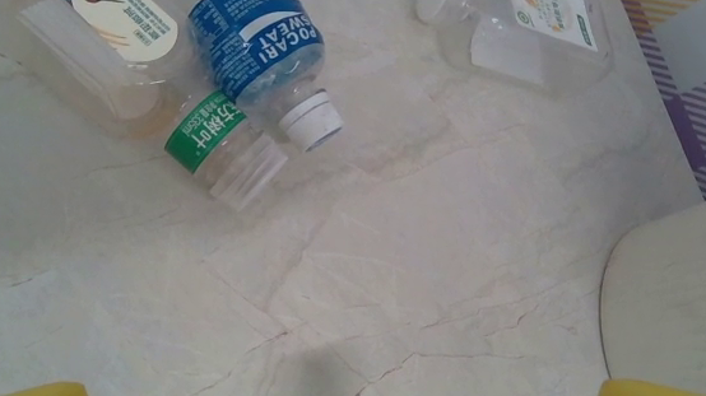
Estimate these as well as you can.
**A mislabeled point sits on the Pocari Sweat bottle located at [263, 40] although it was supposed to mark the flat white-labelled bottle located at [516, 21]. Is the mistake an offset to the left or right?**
left

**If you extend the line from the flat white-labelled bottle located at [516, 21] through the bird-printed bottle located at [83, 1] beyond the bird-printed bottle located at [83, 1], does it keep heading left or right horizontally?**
left

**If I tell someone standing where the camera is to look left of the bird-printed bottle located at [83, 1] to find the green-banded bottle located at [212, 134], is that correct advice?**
no

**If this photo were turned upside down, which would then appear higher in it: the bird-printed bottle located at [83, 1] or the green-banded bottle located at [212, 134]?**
the green-banded bottle

